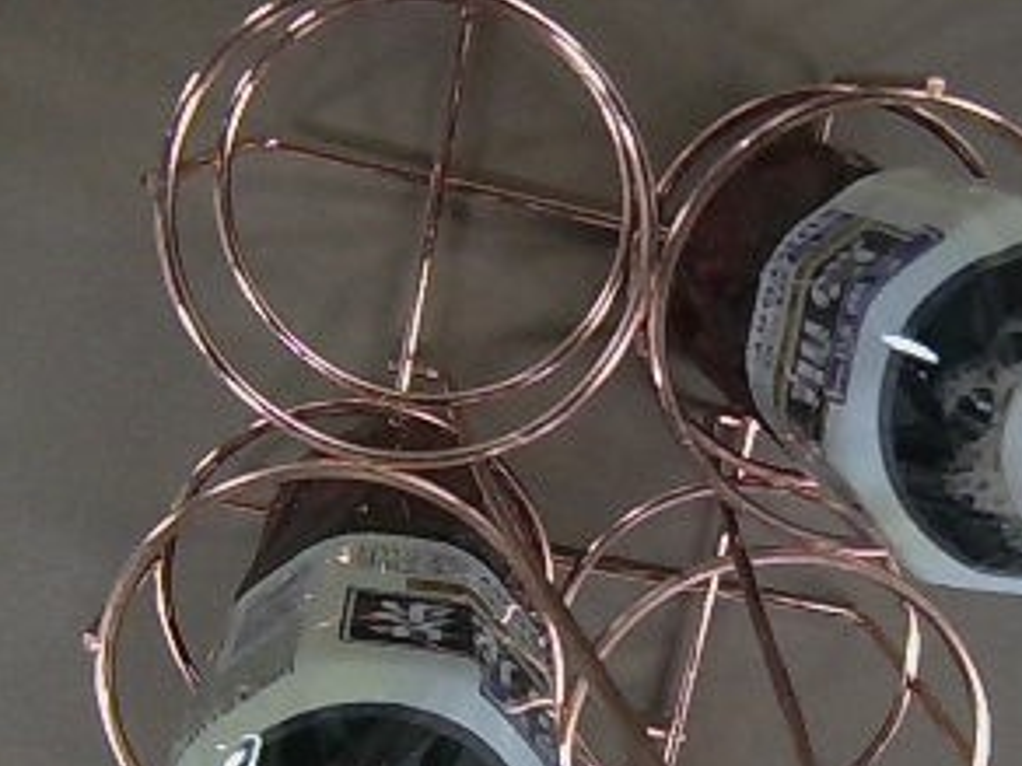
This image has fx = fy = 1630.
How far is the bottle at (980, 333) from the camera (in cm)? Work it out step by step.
Real span: about 6.0 cm
Edge pixels: (917, 575), (1016, 196)
Apparent span = sqrt((1016 - 917)^2 + (575 - 196)^2) = 392 px
Distance from the camera = focal length * real span / apparent span = 1630 * 6.0 / 392 = 24.9 cm
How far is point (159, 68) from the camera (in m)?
0.382
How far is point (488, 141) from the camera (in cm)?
39.3
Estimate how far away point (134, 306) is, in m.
0.398
